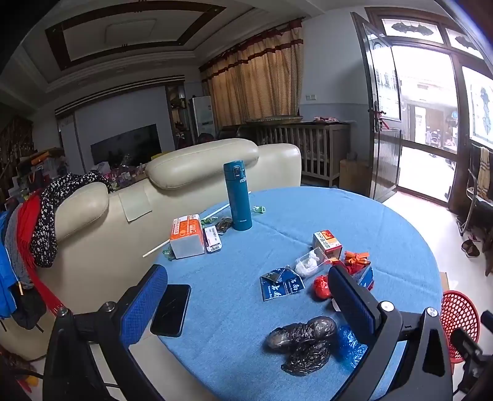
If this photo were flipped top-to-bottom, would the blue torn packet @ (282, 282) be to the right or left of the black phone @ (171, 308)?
right

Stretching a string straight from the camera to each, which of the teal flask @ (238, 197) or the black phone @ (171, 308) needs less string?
the black phone

